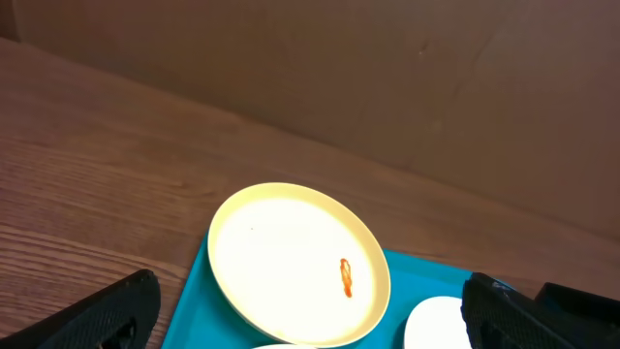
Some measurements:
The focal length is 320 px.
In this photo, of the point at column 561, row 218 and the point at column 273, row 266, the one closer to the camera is the point at column 273, row 266.
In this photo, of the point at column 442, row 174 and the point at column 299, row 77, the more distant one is the point at column 442, row 174.
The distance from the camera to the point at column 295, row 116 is 604 millimeters.
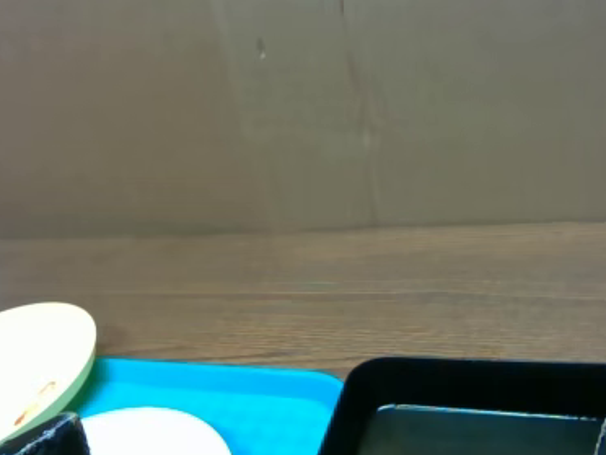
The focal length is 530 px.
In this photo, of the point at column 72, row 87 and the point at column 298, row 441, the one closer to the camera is the point at column 298, row 441.
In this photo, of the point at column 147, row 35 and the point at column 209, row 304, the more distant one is the point at column 147, row 35.
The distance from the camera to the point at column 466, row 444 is 311 millimeters.
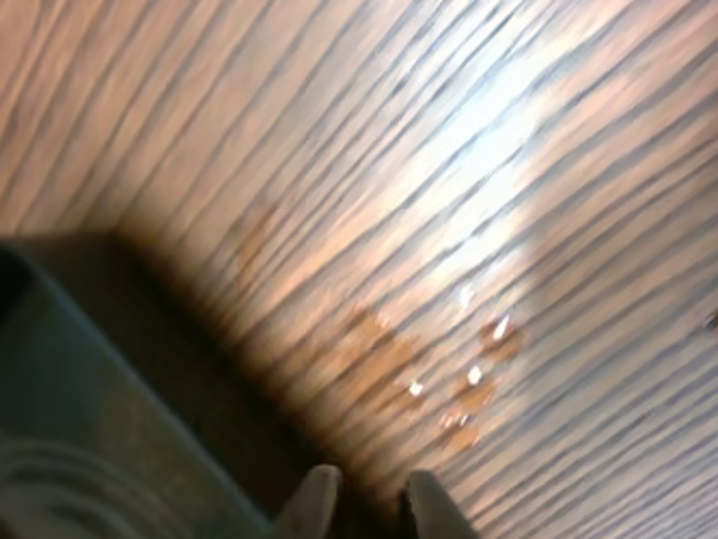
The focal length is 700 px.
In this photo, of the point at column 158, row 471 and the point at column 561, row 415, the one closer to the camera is the point at column 561, row 415.
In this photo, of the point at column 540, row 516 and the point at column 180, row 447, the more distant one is the point at column 180, row 447.
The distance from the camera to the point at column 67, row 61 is 212 millimeters.
